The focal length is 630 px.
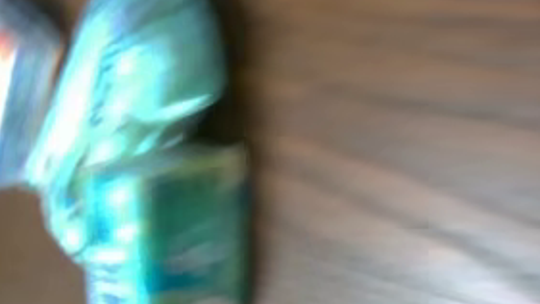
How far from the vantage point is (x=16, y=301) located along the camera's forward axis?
32.9 centimetres

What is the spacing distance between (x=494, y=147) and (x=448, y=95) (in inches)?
0.75

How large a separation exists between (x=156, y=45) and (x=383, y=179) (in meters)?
0.079

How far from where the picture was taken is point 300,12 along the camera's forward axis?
194mm

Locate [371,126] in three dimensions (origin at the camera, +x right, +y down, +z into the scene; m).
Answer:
(0.031, -0.008, 0.187)

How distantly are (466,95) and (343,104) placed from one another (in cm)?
3.8

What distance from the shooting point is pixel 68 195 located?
0.217m

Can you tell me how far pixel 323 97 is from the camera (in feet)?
0.640

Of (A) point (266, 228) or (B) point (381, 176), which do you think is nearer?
(B) point (381, 176)

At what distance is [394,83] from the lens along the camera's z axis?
0.591 ft

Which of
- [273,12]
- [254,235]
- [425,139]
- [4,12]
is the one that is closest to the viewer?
[425,139]

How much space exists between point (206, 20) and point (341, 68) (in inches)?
1.84

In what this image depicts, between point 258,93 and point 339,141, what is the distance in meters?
0.033

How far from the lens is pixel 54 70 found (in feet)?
0.849

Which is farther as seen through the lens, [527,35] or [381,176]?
[381,176]

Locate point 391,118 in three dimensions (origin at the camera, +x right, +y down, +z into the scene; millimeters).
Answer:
(36, -10, 183)

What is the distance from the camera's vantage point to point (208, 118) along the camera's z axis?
0.737 ft

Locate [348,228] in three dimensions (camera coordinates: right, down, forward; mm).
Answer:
(26, 25, 199)

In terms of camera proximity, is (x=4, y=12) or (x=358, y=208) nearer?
(x=358, y=208)

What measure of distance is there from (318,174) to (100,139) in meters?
0.072

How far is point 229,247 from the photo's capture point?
0.214 m

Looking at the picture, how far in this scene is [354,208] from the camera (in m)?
0.196

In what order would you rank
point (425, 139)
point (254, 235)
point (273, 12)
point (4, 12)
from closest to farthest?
point (425, 139), point (273, 12), point (254, 235), point (4, 12)
